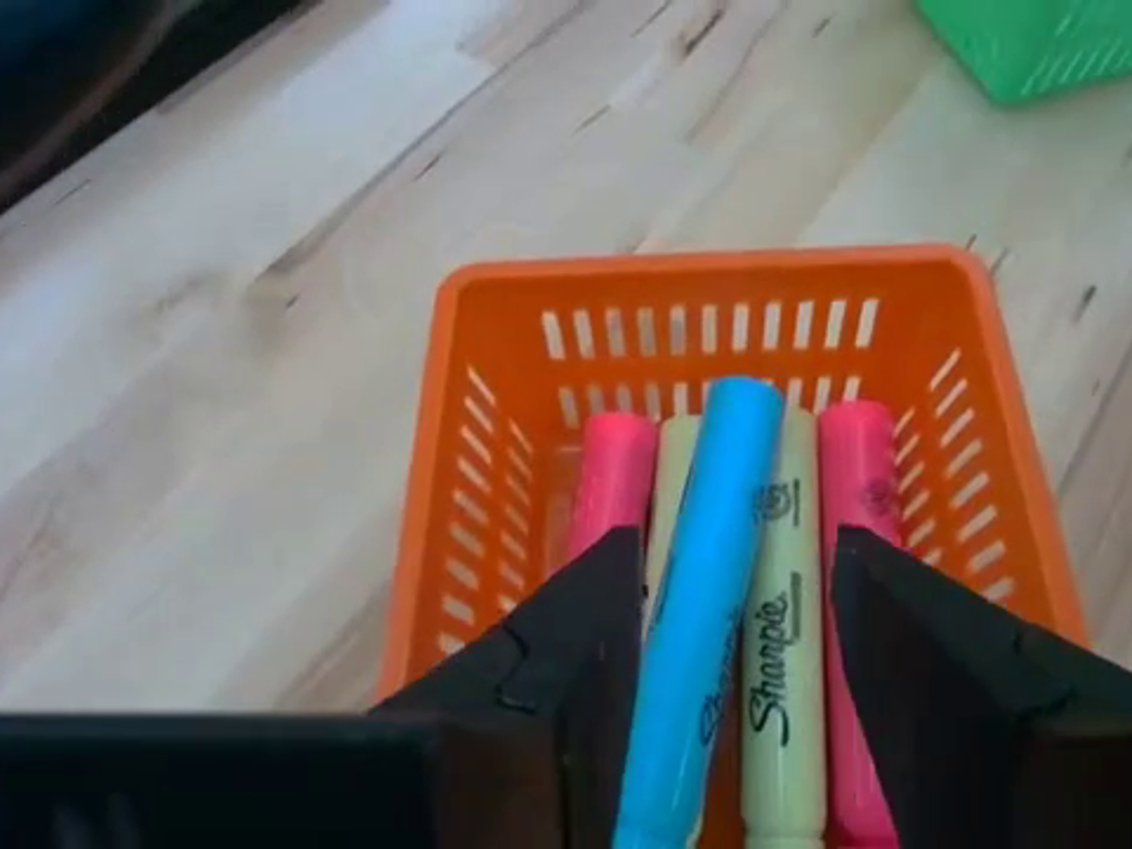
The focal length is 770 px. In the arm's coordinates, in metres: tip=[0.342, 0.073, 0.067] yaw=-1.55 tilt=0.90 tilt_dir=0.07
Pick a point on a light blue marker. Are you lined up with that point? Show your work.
Light blue marker: pixel (699, 614)
Spot straight below the gripper: (741, 651)
Offset right in the picture ≈ -0.008 m
Offset up in the picture ≈ 0.006 m
Picture right, in the arm's axes = (cos(yaw), sin(yaw)) = (cos(-1.55), sin(-1.55)) = (0.021, -1.000)
Picture up, in the arm's axes = (-sin(yaw), cos(yaw)) = (1.000, 0.021)
Move = offset right × picture right + offset up × picture up = -0.008 × (0.021, -1.000) + 0.006 × (1.000, 0.021) = (0.006, 0.008) m
New position = tip + move = (0.342, 0.073) + (0.006, 0.008) = (0.348, 0.081) m
Length of the move = √(0.006² + 0.008²) = 0.010 m
Lined up (within 0.02 m)? 0.010 < 0.02, so yes
